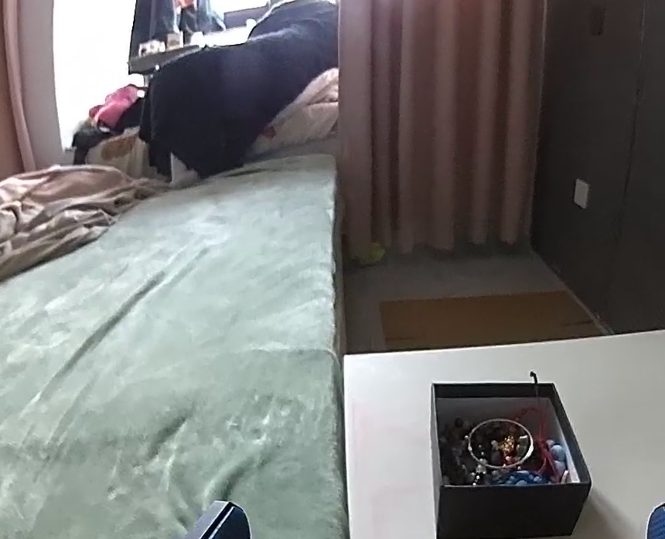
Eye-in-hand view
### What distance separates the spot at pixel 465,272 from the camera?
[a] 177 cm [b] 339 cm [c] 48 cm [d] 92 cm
a

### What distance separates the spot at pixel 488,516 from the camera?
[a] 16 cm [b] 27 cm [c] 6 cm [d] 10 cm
b

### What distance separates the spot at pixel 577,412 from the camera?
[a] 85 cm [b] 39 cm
b

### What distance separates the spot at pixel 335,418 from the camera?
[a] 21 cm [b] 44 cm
b

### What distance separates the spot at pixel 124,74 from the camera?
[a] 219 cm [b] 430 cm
a

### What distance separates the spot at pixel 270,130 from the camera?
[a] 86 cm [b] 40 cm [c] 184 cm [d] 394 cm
c

